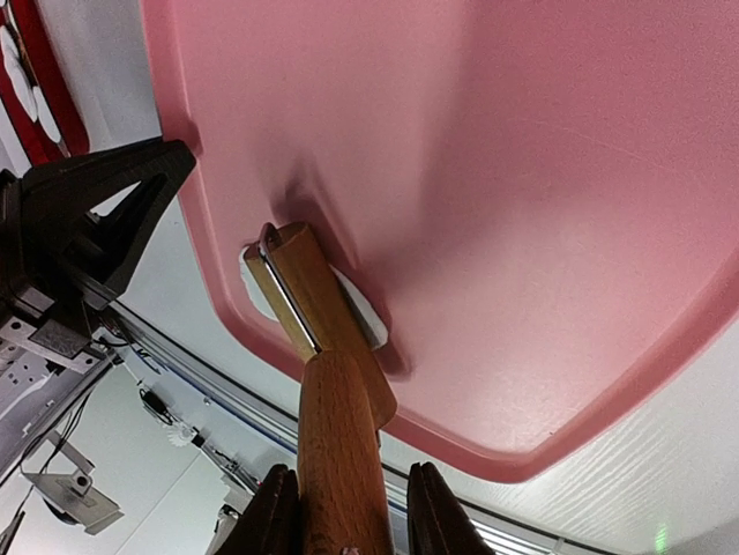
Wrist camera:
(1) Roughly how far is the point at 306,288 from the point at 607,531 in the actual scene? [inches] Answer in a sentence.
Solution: From the point at 306,288 to the point at 607,531 it is 10.7 inches.
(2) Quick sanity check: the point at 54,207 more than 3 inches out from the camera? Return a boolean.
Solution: True
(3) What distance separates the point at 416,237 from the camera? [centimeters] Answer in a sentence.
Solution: Along the camera's viewing axis, the point at 416,237 is 13.8 centimeters out.
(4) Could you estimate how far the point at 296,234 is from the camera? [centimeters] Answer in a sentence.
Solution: Looking through the camera, the point at 296,234 is about 15.0 centimeters away.
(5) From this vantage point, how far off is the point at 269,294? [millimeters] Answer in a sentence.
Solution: The estimated depth of the point at 269,294 from the camera is 156 millimeters.
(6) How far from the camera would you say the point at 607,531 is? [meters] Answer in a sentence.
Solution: The point at 607,531 sits 0.208 meters from the camera.
